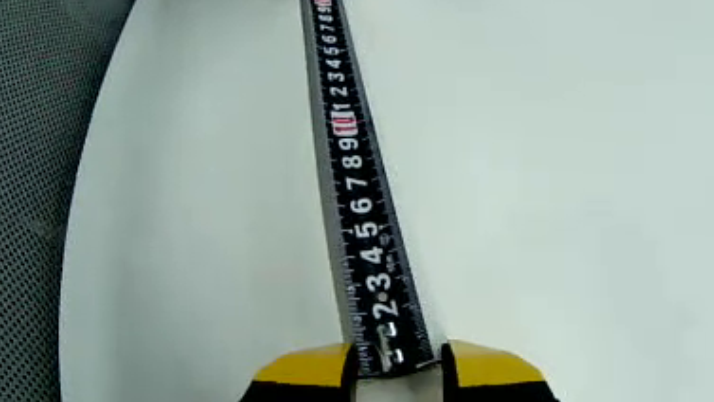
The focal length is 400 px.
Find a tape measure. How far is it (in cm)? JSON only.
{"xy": [374, 277], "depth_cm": 13.5}
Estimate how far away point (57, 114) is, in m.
0.197
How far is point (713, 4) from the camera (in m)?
0.249
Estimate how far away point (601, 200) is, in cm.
15.8
